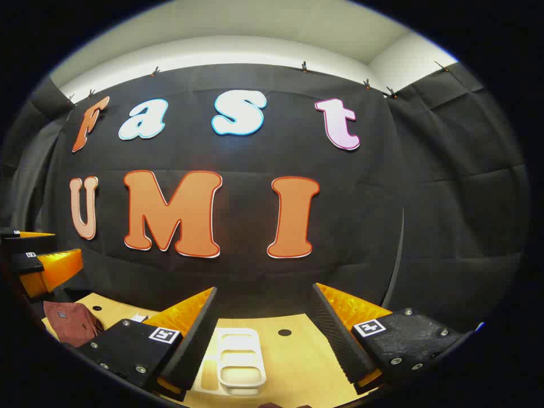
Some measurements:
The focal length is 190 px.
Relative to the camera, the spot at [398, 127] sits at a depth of 68.1 centimetres.
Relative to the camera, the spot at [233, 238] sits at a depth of 52.1 centimetres.
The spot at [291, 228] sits 54.8 centimetres from the camera.
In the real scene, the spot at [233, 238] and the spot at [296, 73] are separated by 81.8 centimetres, point to point.
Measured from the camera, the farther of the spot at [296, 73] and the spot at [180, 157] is the spot at [296, 73].
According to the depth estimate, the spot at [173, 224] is 48.2 centimetres from the camera.
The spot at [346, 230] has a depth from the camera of 59.7 centimetres.
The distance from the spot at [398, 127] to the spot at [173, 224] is 109.6 centimetres.
